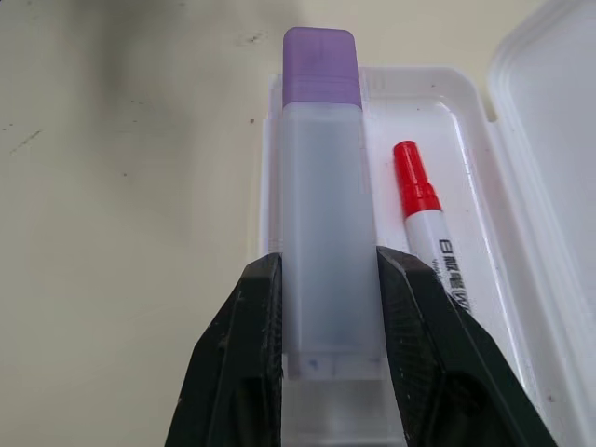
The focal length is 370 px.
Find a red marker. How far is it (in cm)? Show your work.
Location: (429, 239)
Endpoints: (407, 235), (445, 223)
Size in pixels = √((445 − 407)² + (235 − 223)²) = 40 px
True size ≈ 1.5 cm
Depth = focal length × true size / size in pixels = 370 × 1.5 / 40 = 13.9 cm
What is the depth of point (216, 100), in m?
0.171
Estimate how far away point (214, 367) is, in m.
0.062
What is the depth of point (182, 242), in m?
0.141
